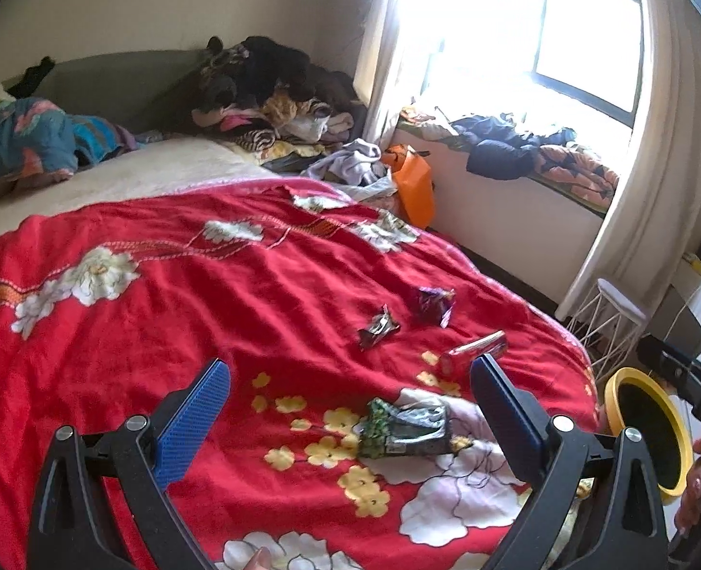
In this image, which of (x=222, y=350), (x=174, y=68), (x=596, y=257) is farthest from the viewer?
(x=174, y=68)

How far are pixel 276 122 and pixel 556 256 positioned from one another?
1.71m

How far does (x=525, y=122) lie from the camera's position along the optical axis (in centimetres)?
165.3

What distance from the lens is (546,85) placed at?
57.28 inches

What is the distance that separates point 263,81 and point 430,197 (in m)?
1.15

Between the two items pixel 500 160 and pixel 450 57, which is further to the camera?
pixel 450 57

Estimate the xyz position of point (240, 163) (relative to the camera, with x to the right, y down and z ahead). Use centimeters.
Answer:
(-39.4, -43.8, 94.9)

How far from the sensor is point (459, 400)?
9.73 inches

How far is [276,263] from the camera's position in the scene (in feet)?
1.22

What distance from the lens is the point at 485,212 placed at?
5.050 feet

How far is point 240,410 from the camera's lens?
21.3 centimetres

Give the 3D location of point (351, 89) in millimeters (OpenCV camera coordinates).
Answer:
(9, -1290, 1652)

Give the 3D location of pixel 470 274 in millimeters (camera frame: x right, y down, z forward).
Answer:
(194, -17, 452)

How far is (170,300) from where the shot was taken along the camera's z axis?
290mm

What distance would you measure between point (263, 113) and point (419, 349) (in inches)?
61.90

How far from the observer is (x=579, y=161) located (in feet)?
3.55

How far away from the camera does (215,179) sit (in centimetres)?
77.4

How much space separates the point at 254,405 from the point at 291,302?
0.395ft

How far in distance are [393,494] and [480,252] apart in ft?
5.53

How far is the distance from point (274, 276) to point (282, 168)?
138.7 cm

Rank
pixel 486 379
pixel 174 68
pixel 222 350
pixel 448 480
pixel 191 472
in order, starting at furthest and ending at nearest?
pixel 174 68 → pixel 222 350 → pixel 448 480 → pixel 191 472 → pixel 486 379

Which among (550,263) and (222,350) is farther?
(550,263)

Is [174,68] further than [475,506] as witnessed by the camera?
Yes
